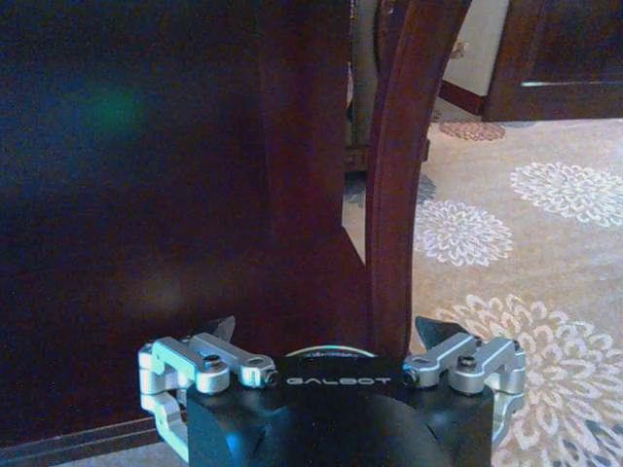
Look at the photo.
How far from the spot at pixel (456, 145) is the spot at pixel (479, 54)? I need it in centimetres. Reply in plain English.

Taking depth into account, the spot at pixel (479, 54) and the spot at pixel (456, 145) are 57.0 centimetres apart.

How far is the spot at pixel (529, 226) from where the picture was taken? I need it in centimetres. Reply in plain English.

The camera sees the spot at pixel (529, 226) at a depth of 111.8 centimetres.

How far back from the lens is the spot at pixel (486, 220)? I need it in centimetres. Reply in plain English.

Measured from the camera, the spot at pixel (486, 220) is 114.5 centimetres away.

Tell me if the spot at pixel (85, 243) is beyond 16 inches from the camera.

Yep

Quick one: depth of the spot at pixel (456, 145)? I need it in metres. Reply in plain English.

The spot at pixel (456, 145) lies at roughly 1.610 metres from the camera.

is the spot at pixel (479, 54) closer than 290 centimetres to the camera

Yep

